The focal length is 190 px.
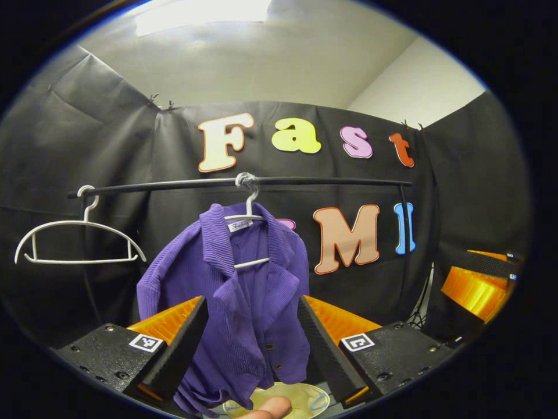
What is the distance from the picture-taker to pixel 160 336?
0.205 ft

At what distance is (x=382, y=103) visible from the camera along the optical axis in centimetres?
139.9

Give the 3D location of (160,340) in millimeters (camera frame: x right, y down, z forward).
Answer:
(-53, 72, 53)

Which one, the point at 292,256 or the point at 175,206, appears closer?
the point at 292,256

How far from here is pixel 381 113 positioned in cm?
146.3

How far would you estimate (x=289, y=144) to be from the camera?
0.77m

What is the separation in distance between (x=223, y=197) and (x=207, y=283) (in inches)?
20.80

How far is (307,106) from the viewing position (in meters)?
0.87

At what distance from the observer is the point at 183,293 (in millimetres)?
180

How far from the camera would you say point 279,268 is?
319 mm

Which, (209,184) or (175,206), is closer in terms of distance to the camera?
(209,184)

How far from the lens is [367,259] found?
69.7 centimetres

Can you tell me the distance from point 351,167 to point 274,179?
57.4cm

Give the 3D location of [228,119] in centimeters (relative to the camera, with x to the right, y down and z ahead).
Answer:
(-22.6, -49.1, 76.2)

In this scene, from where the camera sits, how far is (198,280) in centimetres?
19.8

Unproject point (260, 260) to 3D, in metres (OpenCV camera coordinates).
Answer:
(-0.032, 0.104, 0.322)

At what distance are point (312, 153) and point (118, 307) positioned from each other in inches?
41.14

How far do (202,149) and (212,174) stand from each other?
15.7 cm

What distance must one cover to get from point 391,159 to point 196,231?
101.3 centimetres

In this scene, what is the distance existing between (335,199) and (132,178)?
0.80 meters

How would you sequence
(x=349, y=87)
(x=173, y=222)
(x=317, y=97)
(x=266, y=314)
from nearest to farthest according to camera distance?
(x=266, y=314) → (x=173, y=222) → (x=349, y=87) → (x=317, y=97)

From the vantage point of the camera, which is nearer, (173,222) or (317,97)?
(173,222)

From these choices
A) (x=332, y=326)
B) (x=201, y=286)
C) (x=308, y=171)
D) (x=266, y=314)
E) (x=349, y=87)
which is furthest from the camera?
(x=349, y=87)
